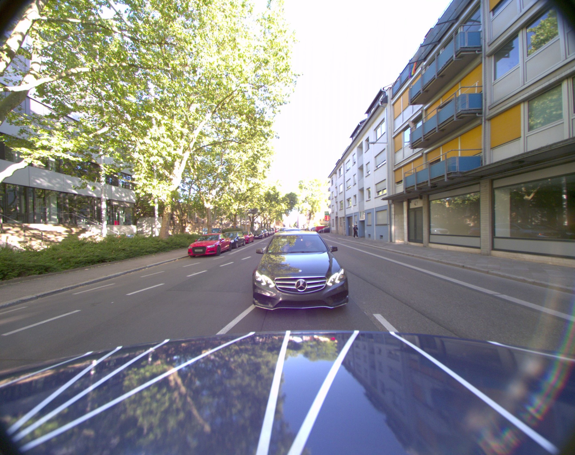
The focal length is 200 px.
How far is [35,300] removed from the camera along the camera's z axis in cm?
532

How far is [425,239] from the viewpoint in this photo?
1307cm

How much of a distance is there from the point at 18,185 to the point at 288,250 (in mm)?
23898

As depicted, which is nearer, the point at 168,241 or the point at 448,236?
the point at 448,236

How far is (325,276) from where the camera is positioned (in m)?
3.64

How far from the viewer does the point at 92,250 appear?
32.1ft

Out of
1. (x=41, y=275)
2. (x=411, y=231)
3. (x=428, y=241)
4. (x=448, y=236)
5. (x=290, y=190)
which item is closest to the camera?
(x=41, y=275)

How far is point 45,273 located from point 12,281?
82cm

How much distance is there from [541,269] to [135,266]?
647 inches

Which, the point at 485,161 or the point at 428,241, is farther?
the point at 428,241

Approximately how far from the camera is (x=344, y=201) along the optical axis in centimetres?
3291

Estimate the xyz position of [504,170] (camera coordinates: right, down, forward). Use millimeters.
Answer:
(8096, -2214, 7563)

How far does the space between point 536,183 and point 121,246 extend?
19.0m

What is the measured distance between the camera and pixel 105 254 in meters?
9.87

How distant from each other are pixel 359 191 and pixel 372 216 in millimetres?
5607

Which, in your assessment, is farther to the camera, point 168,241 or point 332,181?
point 332,181

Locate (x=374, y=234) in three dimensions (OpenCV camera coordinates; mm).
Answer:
(9011, 527, 21178)

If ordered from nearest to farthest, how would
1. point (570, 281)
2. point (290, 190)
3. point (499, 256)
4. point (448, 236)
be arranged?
point (570, 281), point (499, 256), point (448, 236), point (290, 190)

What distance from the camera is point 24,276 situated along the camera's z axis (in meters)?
6.69

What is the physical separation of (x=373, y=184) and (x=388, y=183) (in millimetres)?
3952

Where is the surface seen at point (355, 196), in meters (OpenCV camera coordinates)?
(9.18, -4.61, 27.94)

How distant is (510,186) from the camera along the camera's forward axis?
26.5 ft

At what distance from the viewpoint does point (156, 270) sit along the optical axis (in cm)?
937
